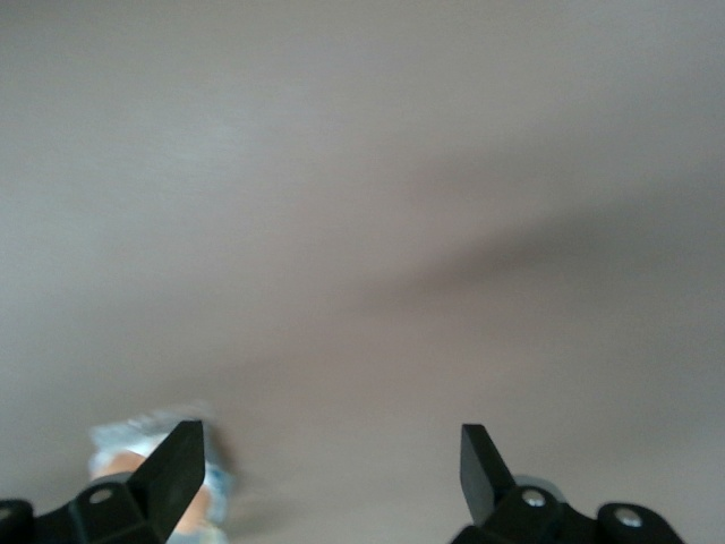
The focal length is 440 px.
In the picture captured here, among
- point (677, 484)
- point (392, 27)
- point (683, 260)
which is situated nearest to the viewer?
point (392, 27)

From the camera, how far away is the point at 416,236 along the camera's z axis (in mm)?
356

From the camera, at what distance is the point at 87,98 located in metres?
0.34

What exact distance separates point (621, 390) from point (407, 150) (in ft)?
0.92

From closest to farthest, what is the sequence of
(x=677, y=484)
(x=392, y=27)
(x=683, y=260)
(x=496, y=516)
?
1. (x=496, y=516)
2. (x=392, y=27)
3. (x=683, y=260)
4. (x=677, y=484)

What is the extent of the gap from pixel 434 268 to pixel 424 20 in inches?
7.23

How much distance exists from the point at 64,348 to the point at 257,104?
0.969 ft

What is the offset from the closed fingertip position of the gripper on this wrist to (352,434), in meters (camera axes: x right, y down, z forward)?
(-0.001, 0.093, 0.251)

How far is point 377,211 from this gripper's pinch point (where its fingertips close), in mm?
219

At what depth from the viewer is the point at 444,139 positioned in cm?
33.3

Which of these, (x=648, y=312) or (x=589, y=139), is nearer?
(x=589, y=139)

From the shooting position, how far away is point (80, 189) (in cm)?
36.5

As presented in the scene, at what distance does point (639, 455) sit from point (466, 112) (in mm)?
346

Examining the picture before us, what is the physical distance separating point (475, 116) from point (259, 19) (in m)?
0.17

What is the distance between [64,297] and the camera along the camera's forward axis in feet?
1.30

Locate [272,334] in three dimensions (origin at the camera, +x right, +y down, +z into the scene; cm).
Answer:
(-8.3, 5.4, 39.0)

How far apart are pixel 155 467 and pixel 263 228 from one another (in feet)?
0.86

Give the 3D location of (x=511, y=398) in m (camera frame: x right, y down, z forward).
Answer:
(0.131, 0.112, 0.392)

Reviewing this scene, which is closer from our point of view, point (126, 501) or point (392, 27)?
point (126, 501)

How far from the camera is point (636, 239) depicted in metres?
0.34

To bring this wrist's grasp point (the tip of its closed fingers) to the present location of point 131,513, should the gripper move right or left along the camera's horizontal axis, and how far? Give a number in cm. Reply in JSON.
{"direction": "left", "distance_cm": 4.4}

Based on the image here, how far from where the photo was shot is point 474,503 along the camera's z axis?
13.1 cm

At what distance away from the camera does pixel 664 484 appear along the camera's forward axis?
0.41 m

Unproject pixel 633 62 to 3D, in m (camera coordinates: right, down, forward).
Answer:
(0.191, -0.150, 0.309)

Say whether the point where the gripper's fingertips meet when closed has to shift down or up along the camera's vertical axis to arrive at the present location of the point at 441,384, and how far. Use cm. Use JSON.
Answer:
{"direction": "down", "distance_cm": 4.0}

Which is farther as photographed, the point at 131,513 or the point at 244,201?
the point at 244,201

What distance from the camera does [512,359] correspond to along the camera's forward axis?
1.251 feet
